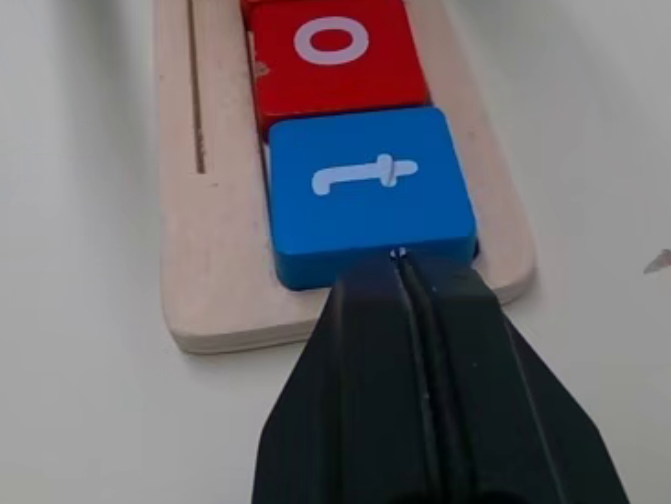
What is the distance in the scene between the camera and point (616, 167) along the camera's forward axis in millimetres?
137

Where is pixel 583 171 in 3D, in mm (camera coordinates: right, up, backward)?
(47, 15, -137)

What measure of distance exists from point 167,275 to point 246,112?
1.40 inches

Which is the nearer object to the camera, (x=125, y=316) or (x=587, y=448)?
(x=587, y=448)

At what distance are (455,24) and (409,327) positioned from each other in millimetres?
104

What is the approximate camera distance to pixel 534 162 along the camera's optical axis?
13.8 centimetres

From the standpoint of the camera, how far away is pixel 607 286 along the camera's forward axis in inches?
4.89

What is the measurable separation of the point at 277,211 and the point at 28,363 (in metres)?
0.051

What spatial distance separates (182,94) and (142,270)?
0.115ft

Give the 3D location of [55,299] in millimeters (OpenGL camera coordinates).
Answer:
(-50, -8, -129)

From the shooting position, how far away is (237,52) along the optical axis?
0.467 ft

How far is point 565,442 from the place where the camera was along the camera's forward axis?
6.6 centimetres

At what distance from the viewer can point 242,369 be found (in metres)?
0.120

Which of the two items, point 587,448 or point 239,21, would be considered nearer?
point 587,448

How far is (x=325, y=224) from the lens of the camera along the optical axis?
0.111 metres

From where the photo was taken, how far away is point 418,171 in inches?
4.58

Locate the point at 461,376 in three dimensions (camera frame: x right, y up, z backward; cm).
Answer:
(1.1, -1.1, -6.7)

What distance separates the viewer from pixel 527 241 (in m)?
0.122

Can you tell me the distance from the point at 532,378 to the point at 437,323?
0.011m

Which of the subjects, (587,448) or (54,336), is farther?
(54,336)
